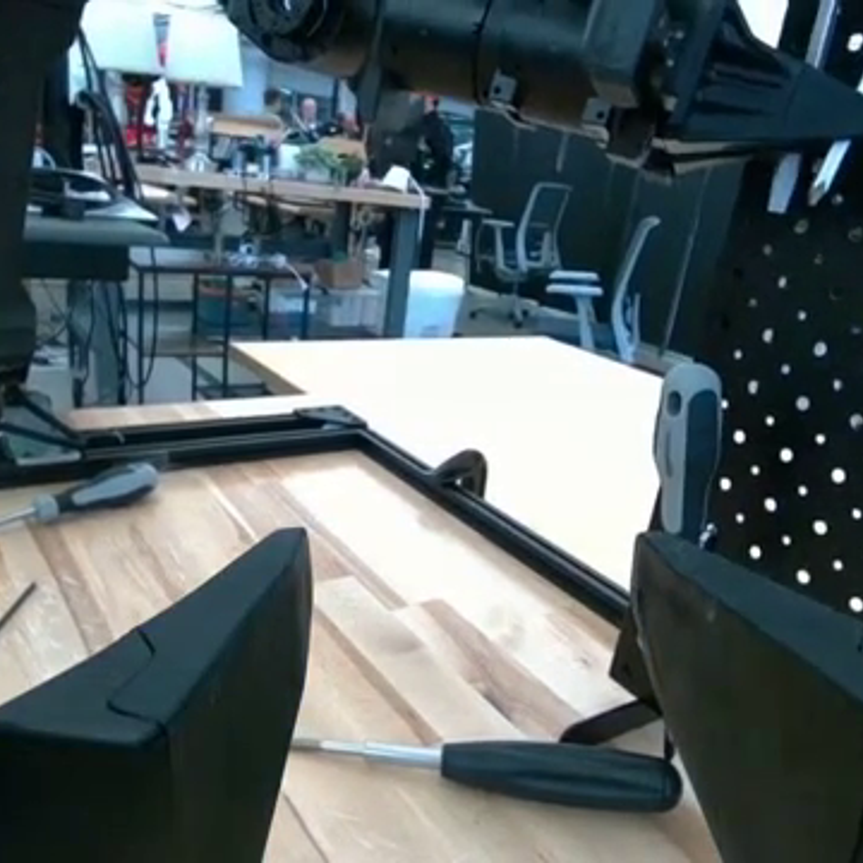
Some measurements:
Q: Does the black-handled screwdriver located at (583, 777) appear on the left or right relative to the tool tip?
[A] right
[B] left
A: A
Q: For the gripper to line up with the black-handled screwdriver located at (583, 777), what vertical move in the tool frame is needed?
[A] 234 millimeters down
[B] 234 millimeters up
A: A
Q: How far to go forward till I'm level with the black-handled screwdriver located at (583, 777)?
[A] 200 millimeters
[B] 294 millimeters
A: A
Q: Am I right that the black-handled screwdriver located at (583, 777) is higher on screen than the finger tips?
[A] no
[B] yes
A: A
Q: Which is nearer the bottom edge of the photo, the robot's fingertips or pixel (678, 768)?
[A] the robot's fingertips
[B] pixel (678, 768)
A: B
